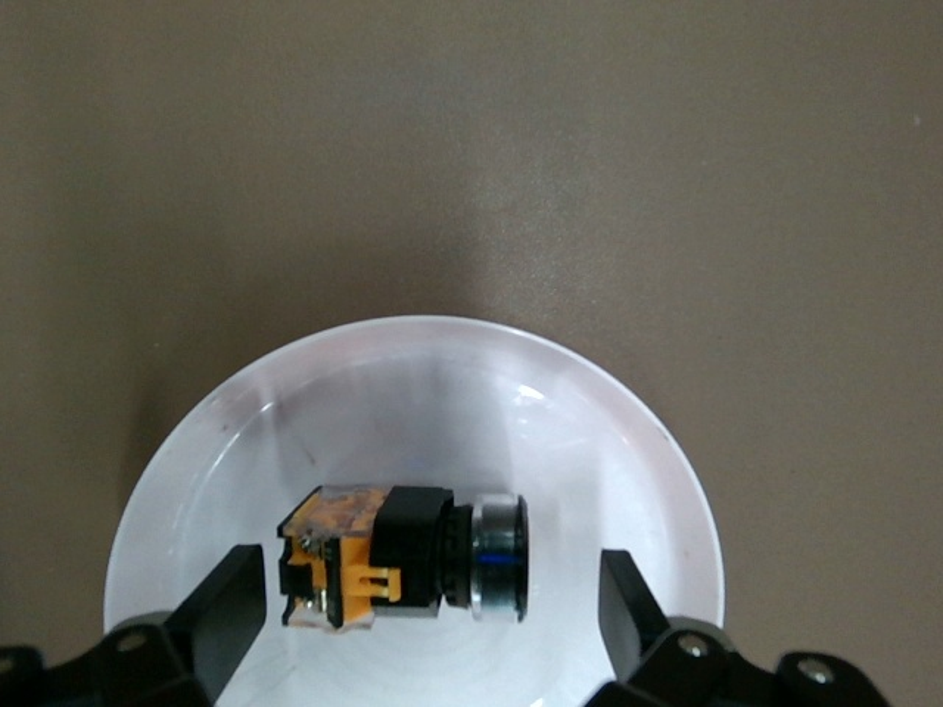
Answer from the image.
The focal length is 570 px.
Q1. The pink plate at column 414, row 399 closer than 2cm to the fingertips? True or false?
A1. False

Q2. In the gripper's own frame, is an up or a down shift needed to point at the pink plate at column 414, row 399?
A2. up

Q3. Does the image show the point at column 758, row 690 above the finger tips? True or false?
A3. False

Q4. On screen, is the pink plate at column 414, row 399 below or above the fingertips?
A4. Above

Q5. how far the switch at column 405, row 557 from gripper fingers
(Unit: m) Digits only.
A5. 0.018

